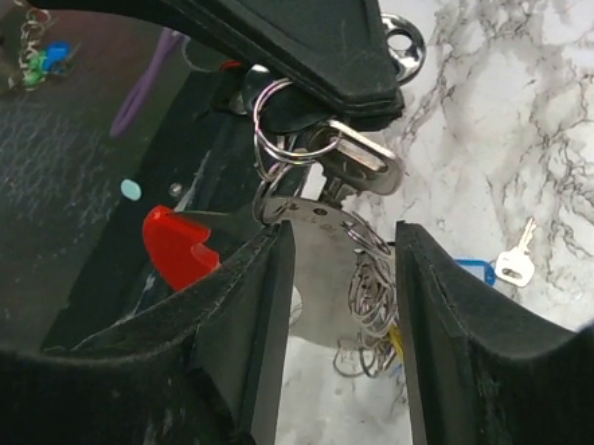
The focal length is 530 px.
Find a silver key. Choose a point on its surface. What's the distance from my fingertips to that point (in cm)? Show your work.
Where the fingertips would meet: pixel (342, 237), depth: about 14.9 cm
Silver key: pixel (360, 163), depth: about 12.4 cm
Ahead = object depth - fingertip depth = 12.4 - 14.9 = -2.5 cm
Right of the fingertips: about 0.5 cm
Down from the fingertips: about -2.1 cm
Straight-line distance = sqrt(ahead^2 + right^2 + down^2) = sqrt((-2.5)^2 + 0.5^2 + (-2.1)^2) = 3.3 cm
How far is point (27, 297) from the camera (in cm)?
40.8
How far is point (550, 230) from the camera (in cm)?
36.9
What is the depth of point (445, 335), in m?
0.073
